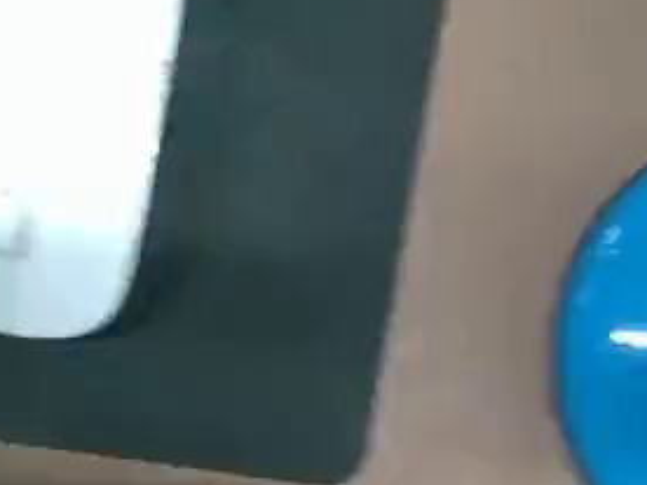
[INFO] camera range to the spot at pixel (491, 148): 10.3 in
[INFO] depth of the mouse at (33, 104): 9.1 in
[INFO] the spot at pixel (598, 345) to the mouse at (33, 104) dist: 6.3 in
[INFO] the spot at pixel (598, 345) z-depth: 9.8 in
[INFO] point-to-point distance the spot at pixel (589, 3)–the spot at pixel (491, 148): 2.1 in
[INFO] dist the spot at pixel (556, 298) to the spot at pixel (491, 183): 1.5 in
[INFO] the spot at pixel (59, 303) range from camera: 9.2 in
